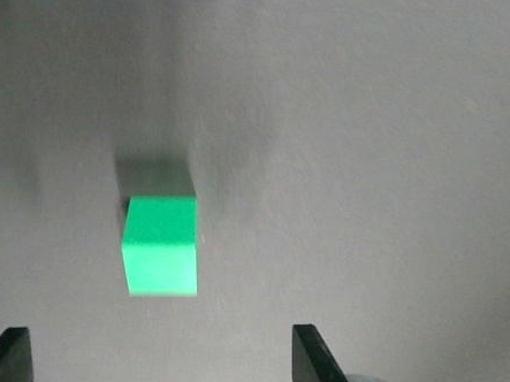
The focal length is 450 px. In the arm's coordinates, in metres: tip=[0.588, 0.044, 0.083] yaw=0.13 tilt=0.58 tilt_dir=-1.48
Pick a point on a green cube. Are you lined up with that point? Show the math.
Green cube: pixel (160, 230)
Going straight down, the gripper lands at: (170, 247)
Gap right in the picture ≈ -0.005 m
Gap up in the picture ≈ 0.003 m
Picture right, in the arm's axes = (cos(yaw), sin(yaw)) = (cos(0.13), sin(0.13)) = (0.992, 0.130)
Picture up, in the arm's axes = (-sin(yaw), cos(yaw)) = (-0.130, 0.992)
Move = gap right × picture right + gap up × picture up = -0.005 × (0.992, 0.130) + 0.003 × (-0.130, 0.992) = (-0.005, 0.002) m
Target = tip + move = (0.588, 0.044) + (-0.005, 0.002) = (0.583, 0.046) m
Length of the move = √((-0.005)² + 0.002²) = 0.005 m
Lined up (within 0.02 m)? 0.005 < 0.02, so yes
